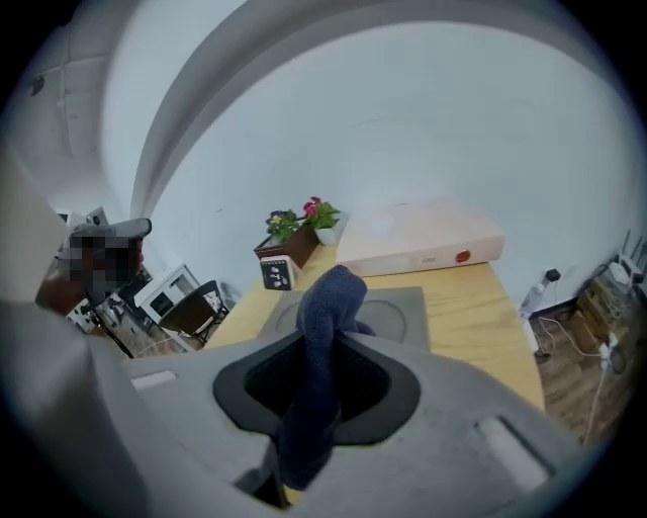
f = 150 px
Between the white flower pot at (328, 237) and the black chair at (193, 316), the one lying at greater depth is the black chair.
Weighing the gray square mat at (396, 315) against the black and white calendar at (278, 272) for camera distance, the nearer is the gray square mat.
